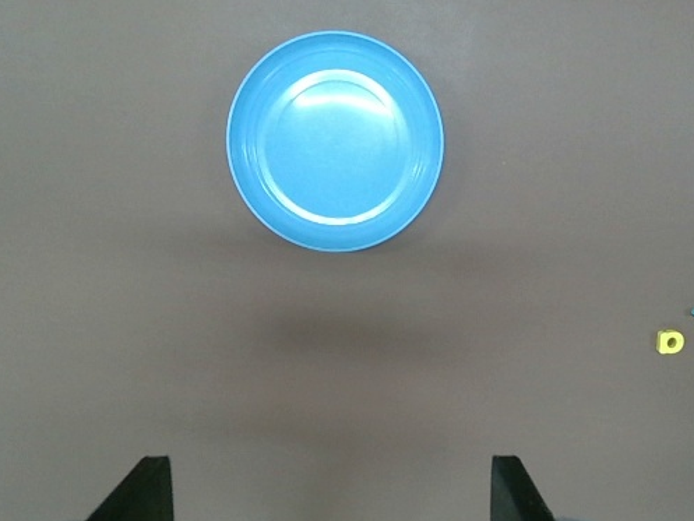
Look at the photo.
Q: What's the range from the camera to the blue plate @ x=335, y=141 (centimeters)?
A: about 51.2cm
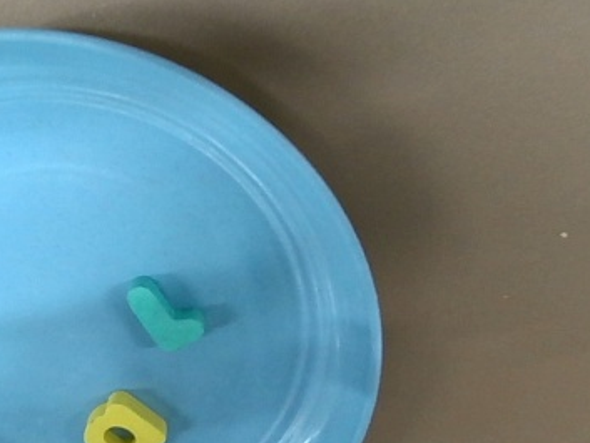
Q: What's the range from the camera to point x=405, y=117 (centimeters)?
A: about 19.4cm
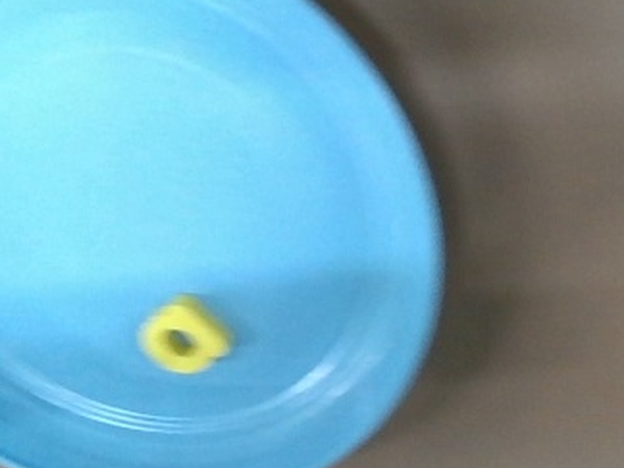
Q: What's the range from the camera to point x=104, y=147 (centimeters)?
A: about 24.2cm
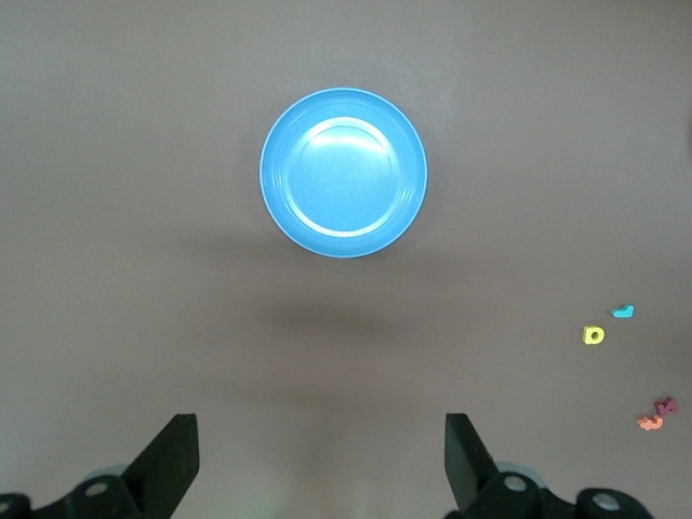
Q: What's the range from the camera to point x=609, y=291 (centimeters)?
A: about 55.4cm
